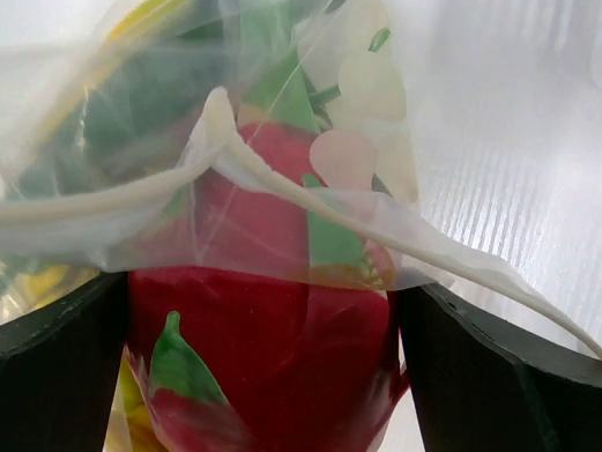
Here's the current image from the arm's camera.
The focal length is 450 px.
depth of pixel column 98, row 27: 0.222 metres.
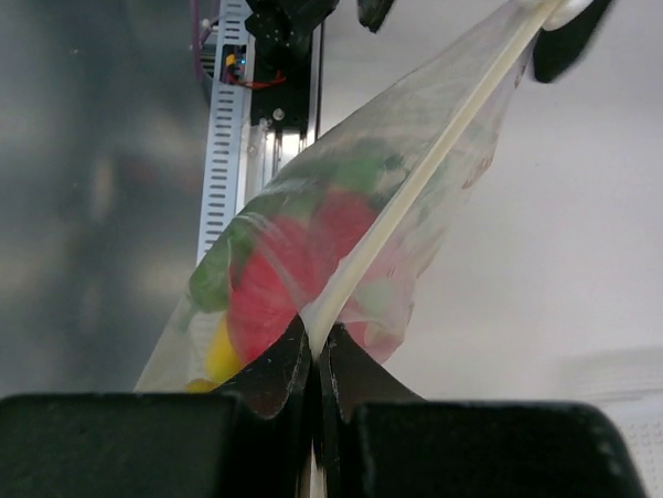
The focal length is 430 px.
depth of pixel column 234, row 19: 0.546 metres.
